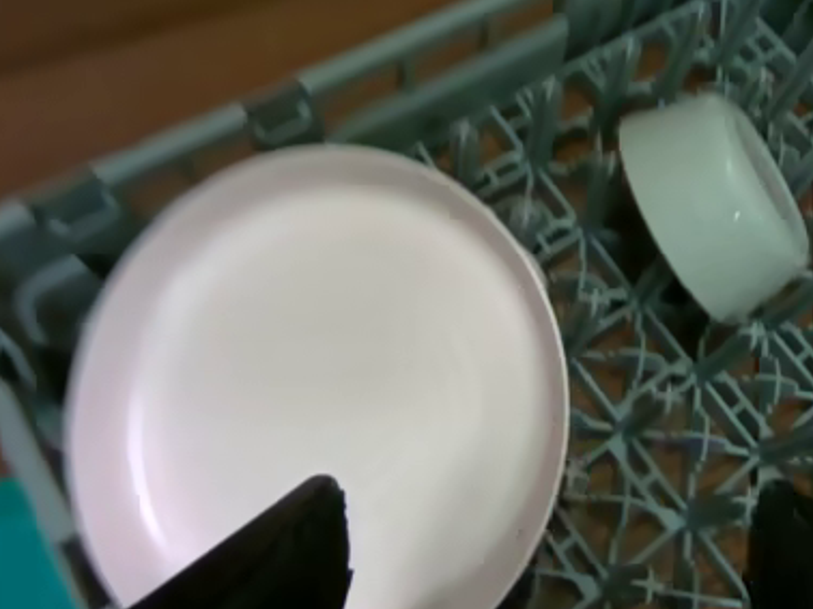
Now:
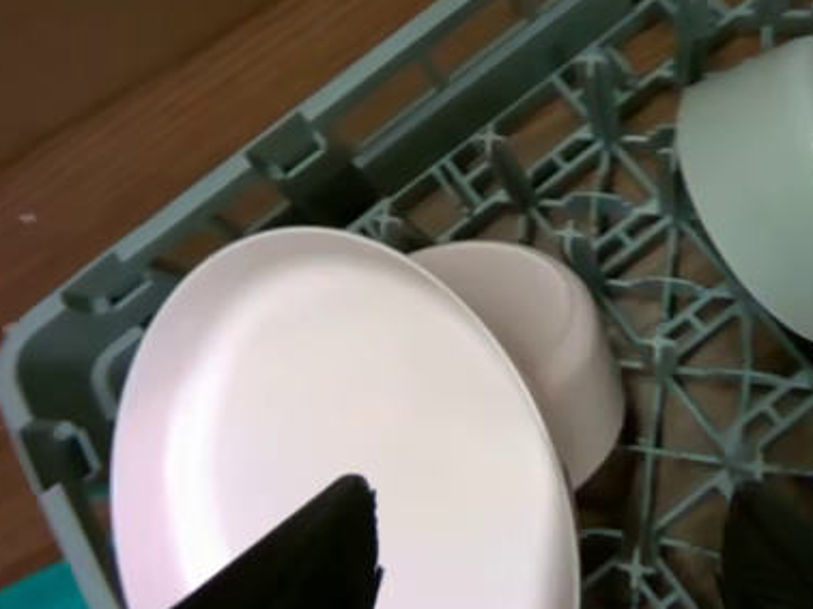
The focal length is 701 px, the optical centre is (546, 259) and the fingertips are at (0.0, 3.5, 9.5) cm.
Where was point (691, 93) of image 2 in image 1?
[628, 119]
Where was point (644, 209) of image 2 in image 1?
[562, 222]
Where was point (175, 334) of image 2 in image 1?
[170, 246]
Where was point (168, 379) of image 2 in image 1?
[152, 291]
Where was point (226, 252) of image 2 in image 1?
[255, 170]
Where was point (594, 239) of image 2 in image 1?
[531, 235]
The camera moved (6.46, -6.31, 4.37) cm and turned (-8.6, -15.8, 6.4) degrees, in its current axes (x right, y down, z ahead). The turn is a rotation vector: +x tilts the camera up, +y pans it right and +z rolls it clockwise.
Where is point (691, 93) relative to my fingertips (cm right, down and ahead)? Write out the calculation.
Match in image 1: (628, 119)
Lens distortion: small
Without the rotation = (628, 119) rotated by (8.6, 15.8, -6.4) degrees = (820, -31)
Shift in x = 820 - 691 = 129 px
Pixels from centre = 820 - 546 = 274 px
Depth = (focal length * move right - pixels from centre * move ahead) / shift = (701 * 6.46 - 274 * 4.37) / 129 = (4528.46 - 1197.38) / 129 = 3331.08 / 129 = 25.8 cm
Right of the camera = (x - centre x) * depth / focal length = (691 - 546) * 25.8 / 701 = 5.3 cm
Down from the camera = (y - centre y) * depth / focal length = (93 - 259) * 25.8 / 701 = -6.1 cm
From the fingertips = (right, down, depth) - fingertips = (5.3, -6.1, 25.8) - (0.0, 3.5, 9.5) = (5.3, -9.6, 16.3) cm
Is that point where the fingertips would close? no
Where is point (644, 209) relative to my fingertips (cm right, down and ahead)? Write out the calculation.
Match in image 1: (562, 222)
Lens distortion: small
Without the rotation = (562, 222) rotated by (8.6, 15.8, -6.4) degrees = (753, 97)
Shift in y = 97 - 209 = -112 px
Pixels from centre = 97 - 259 = -162 px
Depth = (focal length * move down - pixels from centre * move ahead) / shift = (701 * (-6.31) - (-162) * 4.37) / (-112) = (-4423.31 - (-707.94)) / (-112) = -3715.37 / (-112) = 33.2 cm
Right of the camera = (x - centre x) * depth / focal length = (644 - 546) * 33.2 / 701 = 4.6 cm
Down from the camera = (y - centre y) * depth / focal length = (209 - 259) * 33.2 / 701 = -2.4 cm
From the fingertips = (right, down, depth) - fingertips = (4.6, -2.4, 33.2) - (0.0, 3.5, 9.5) = (4.6, -5.9, 23.7) cm
Is that point where the fingertips would close? no
